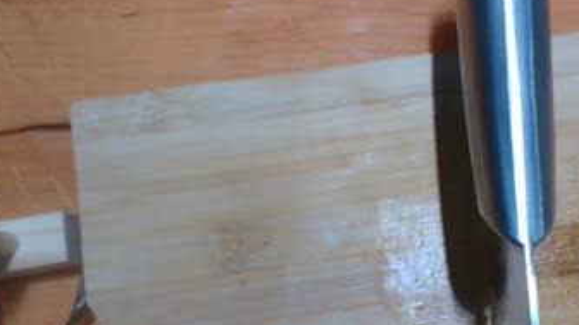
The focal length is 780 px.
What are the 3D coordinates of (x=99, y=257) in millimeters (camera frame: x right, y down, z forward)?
(-70, 35, 298)

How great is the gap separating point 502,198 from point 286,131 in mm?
133

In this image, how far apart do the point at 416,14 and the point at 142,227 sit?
0.14 meters

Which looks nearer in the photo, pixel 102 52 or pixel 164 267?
pixel 164 267

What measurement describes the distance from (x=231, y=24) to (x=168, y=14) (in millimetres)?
27

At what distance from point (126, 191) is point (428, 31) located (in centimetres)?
13.5

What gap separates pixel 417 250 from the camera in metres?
0.28

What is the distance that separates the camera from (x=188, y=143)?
11.94 inches

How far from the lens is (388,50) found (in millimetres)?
318

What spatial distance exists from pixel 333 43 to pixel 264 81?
0.04 metres

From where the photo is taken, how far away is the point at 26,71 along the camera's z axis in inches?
13.20

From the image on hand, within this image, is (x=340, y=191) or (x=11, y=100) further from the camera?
(x=11, y=100)

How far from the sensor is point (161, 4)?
1.097 ft

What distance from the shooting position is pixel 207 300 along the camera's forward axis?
29.0 cm

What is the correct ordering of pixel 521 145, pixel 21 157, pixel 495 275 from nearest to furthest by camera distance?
1. pixel 521 145
2. pixel 495 275
3. pixel 21 157

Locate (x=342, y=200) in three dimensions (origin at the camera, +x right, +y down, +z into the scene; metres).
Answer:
(0.020, 0.014, 0.291)

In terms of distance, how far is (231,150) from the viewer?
30.1cm

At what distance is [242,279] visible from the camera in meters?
0.29

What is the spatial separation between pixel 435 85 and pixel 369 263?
73 mm

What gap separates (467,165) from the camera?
287mm

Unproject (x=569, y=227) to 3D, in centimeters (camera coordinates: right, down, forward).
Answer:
(10.2, 2.4, 27.5)

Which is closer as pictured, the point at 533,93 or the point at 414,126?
the point at 533,93

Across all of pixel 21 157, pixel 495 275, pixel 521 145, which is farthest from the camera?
pixel 21 157
